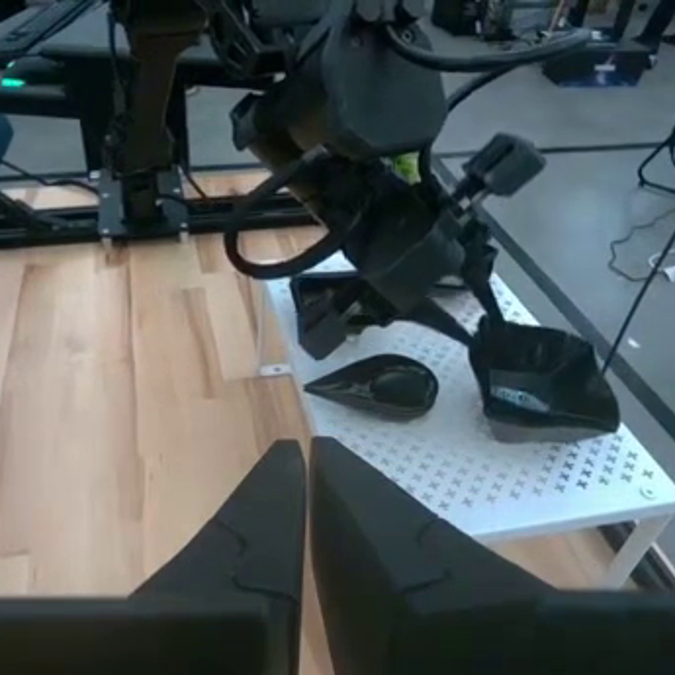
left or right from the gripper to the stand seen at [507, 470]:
Right.
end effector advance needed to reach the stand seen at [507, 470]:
10 inches.
